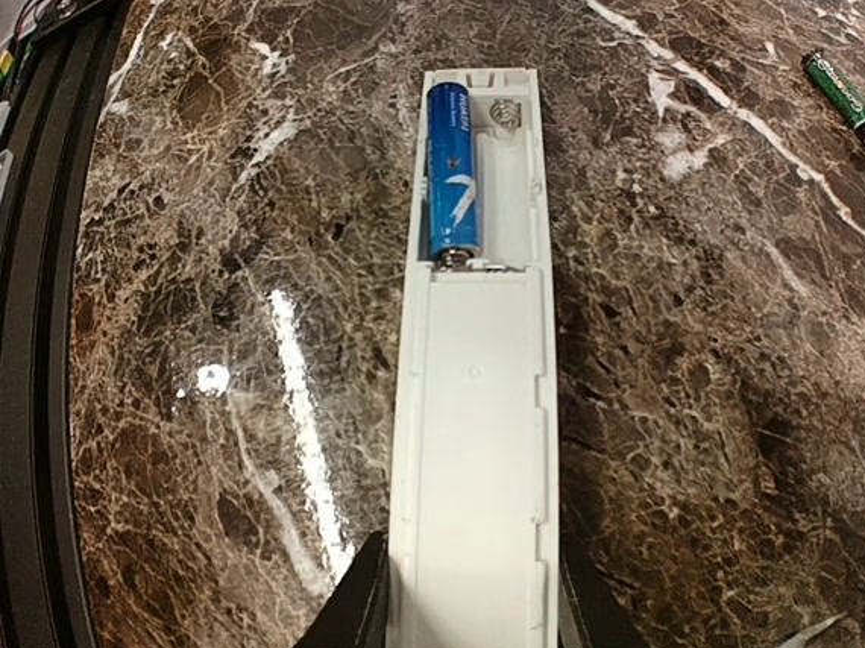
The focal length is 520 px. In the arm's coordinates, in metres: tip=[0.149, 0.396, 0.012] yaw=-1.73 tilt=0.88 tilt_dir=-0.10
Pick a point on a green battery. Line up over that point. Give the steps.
Green battery: at (827, 78)
Going straight down, the gripper lands at: (473, 556)
Offset right in the picture ≈ 0.122 m
Offset up in the picture ≈ 0.130 m
Picture right, in the arm's axes = (cos(yaw), sin(yaw)) = (cos(-1.73), sin(-1.73)) = (-0.159, -0.987)
Picture up, in the arm's axes = (-sin(yaw), cos(yaw)) = (0.987, -0.159)
Move = offset right × picture right + offset up × picture up = 0.122 × (-0.159, -0.987) + 0.130 × (0.987, -0.159) = (0.109, -0.141) m
Goal = tip + move = (0.149, 0.396) + (0.109, -0.141) = (0.258, 0.255) m
Distance to move = √(0.109² + (-0.141)²) = 0.178 m
Lined up before moving (within 0.02 m)? 0.178 ≥ 0.02, so no
